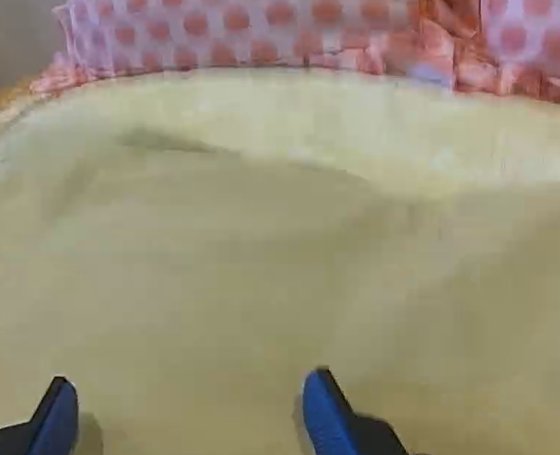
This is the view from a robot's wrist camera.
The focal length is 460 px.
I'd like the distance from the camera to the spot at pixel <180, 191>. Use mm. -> 221mm
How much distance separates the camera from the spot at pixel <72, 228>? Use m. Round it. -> 0.20m
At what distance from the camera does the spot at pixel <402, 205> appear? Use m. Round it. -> 0.20m
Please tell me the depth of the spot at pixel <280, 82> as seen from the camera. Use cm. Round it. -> 38cm
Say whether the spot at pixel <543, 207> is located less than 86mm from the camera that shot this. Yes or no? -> no
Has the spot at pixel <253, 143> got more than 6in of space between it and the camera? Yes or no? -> yes
